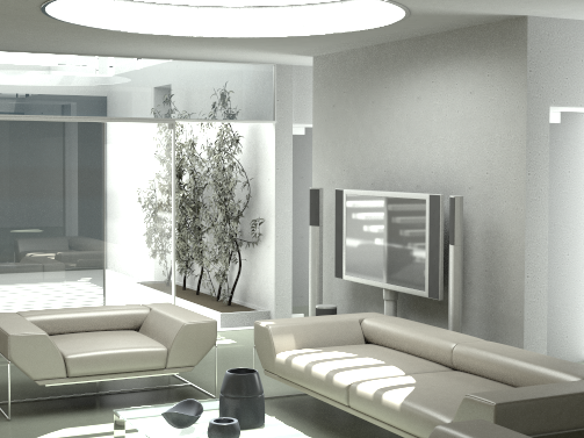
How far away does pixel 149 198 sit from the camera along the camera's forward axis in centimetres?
994

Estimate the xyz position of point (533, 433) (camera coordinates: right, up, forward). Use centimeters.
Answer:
(116, -103, 499)

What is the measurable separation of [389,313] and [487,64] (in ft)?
7.10

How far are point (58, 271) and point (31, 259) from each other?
0.89ft

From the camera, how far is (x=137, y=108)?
9.89 m

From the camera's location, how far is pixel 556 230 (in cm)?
737

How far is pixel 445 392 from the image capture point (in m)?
5.75

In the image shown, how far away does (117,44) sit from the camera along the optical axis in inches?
346

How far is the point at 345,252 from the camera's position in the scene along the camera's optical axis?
8.82 meters

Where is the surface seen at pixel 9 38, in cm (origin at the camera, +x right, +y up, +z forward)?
(-231, 148, 840)

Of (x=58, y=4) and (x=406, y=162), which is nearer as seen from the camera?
(x=58, y=4)

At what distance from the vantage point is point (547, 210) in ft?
23.3

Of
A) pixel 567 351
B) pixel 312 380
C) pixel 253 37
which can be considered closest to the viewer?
pixel 312 380

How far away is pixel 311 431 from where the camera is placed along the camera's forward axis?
6.55m

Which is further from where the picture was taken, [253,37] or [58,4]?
[253,37]

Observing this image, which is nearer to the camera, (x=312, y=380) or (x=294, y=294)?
(x=312, y=380)

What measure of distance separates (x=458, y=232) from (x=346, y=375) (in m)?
1.51

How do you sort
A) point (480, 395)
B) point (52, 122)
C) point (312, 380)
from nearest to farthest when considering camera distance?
point (480, 395)
point (312, 380)
point (52, 122)

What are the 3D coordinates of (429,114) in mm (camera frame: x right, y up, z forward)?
(1071, 817, 8036)

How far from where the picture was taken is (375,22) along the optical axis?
7534 mm

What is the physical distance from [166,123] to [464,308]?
12.3 feet

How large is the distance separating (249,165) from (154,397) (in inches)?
165

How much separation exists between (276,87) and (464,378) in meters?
5.09
